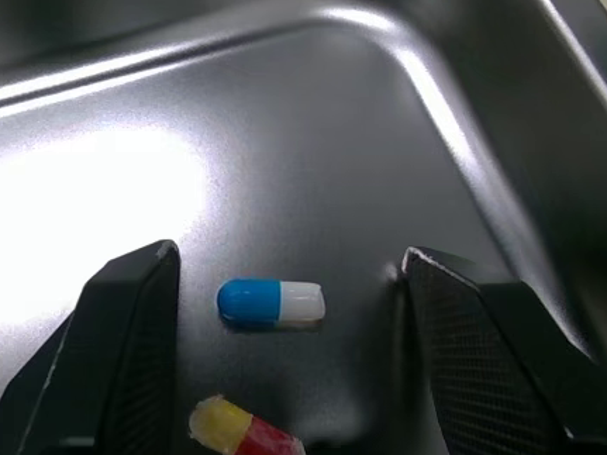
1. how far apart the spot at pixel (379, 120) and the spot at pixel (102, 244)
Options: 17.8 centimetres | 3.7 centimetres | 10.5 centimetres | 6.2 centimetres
6.2 centimetres
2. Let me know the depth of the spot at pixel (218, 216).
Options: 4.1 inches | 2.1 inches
4.1 inches
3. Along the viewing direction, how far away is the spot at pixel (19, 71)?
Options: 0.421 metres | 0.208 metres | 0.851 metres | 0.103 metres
0.103 metres
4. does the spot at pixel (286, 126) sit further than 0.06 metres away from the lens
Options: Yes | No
Yes
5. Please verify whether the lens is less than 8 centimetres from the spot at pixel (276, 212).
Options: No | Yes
No
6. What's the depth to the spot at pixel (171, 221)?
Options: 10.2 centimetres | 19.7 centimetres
10.2 centimetres
